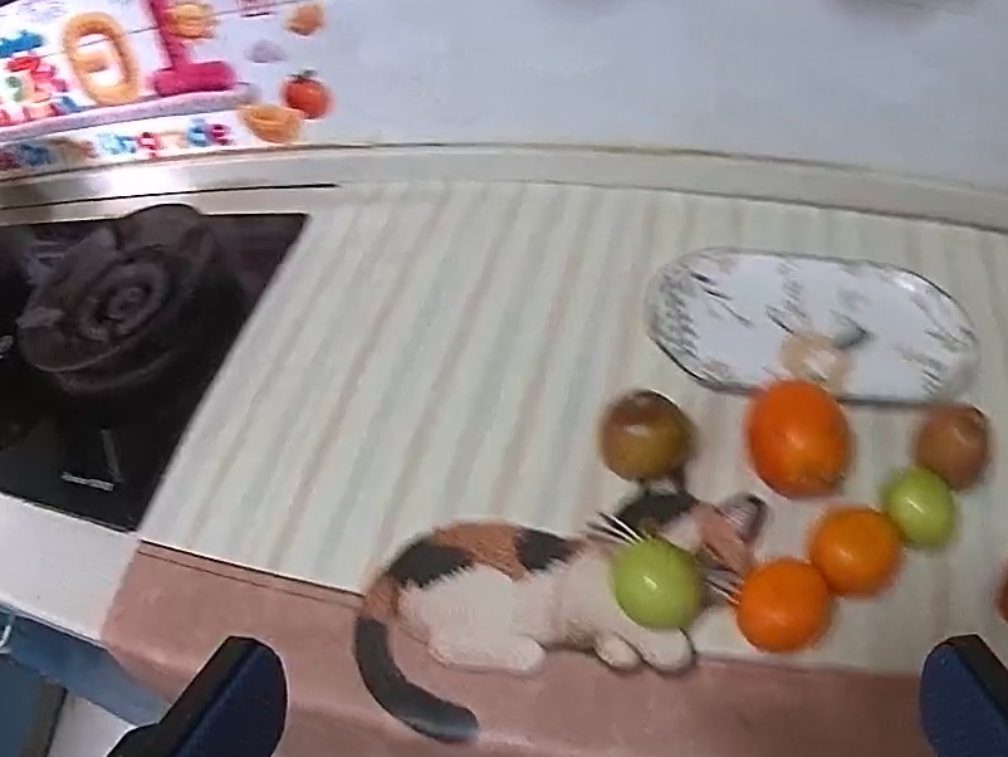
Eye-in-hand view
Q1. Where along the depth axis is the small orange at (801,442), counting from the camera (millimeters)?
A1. roughly 509 mm

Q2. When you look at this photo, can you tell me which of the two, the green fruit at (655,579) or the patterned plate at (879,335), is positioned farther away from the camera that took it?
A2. the patterned plate

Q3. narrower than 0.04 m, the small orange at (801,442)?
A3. no

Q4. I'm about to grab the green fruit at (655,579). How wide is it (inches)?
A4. roughly 2.2 in

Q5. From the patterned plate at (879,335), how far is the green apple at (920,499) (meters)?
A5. roughly 0.189 m

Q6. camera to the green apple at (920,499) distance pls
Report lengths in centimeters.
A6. roughly 49.3 cm

